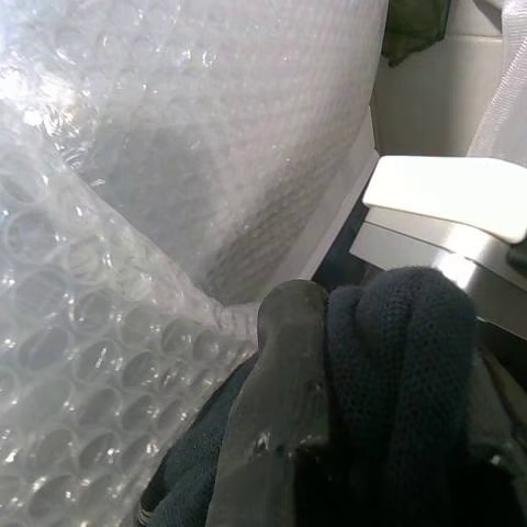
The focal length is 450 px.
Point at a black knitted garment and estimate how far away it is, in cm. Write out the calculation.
Pixel: (400, 348)
Edge pixels: (335, 395), (465, 398)
Size in the image = sqrt((465 - 335)**2 + (398 - 395)**2) = 130 px
Real size ~ 1.8 cm
Depth = focal length * real size / size in the image = 450 * 1.8 / 130 = 6.2 cm
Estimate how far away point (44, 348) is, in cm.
9.0
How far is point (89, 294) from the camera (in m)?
0.100
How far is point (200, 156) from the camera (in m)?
0.147
